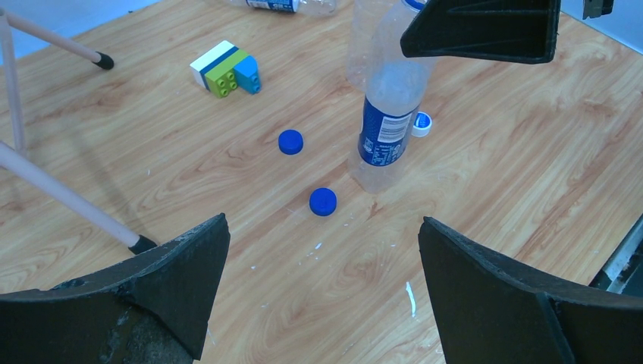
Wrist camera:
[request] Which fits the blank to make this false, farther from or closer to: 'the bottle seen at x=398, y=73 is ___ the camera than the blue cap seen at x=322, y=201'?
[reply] farther from
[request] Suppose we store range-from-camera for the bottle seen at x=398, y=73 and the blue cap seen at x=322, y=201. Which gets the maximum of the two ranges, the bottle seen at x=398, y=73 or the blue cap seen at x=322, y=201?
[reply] the blue cap
